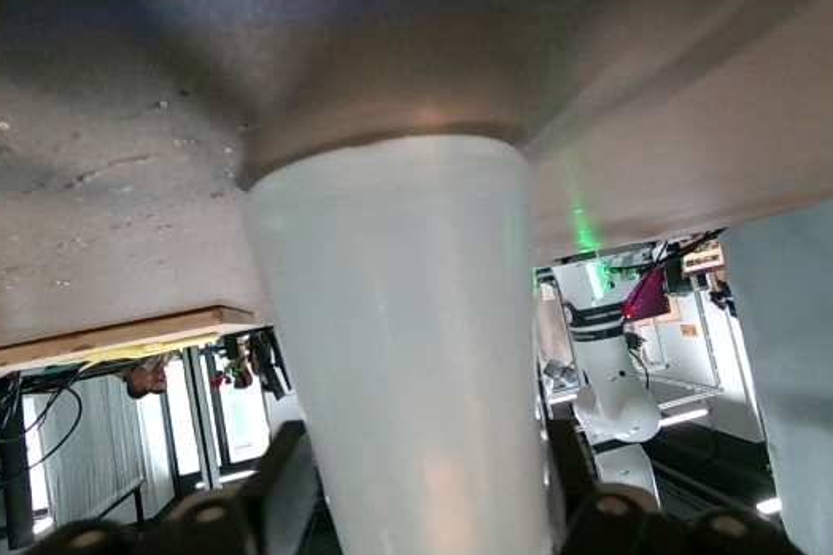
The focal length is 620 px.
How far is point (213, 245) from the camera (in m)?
0.21
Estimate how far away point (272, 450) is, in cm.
13.8
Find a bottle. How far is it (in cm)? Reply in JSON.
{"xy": [401, 360], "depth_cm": 12.5}
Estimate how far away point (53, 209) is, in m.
0.13
